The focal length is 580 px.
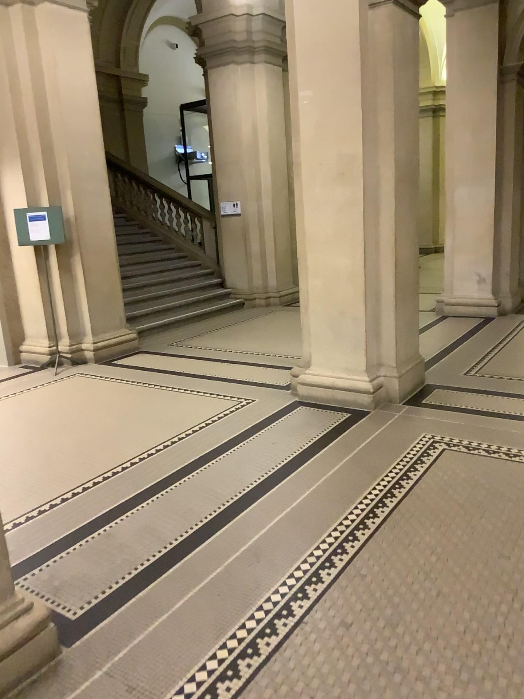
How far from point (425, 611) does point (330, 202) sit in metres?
3.11

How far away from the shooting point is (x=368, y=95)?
14.4 feet

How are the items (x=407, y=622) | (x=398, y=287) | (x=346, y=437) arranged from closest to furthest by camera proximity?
(x=407, y=622) < (x=346, y=437) < (x=398, y=287)

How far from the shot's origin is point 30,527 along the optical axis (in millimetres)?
3135

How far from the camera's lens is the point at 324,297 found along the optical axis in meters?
4.76

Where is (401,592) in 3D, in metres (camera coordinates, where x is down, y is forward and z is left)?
(1.06, 2.45, -0.59)

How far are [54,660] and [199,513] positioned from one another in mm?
1135

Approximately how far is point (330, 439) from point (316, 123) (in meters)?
2.41

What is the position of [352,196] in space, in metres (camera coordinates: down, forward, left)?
(-1.12, 4.45, -0.70)

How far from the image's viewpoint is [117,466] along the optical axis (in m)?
3.88

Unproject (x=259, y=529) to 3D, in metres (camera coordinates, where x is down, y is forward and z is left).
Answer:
(0.98, 3.01, 0.01)

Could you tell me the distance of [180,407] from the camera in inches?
195

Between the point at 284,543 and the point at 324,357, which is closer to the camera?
the point at 284,543

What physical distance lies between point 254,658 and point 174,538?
96cm

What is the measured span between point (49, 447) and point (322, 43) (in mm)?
3637

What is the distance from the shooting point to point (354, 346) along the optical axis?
15.6 feet

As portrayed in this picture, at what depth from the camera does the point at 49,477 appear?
12.4ft

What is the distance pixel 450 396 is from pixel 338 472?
1.64 m

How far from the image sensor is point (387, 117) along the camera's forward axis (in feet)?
14.8

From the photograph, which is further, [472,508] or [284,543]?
[472,508]

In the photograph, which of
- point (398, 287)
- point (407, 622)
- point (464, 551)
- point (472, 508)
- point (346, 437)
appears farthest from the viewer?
point (398, 287)

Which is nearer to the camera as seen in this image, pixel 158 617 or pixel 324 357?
pixel 158 617

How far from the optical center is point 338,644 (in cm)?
218
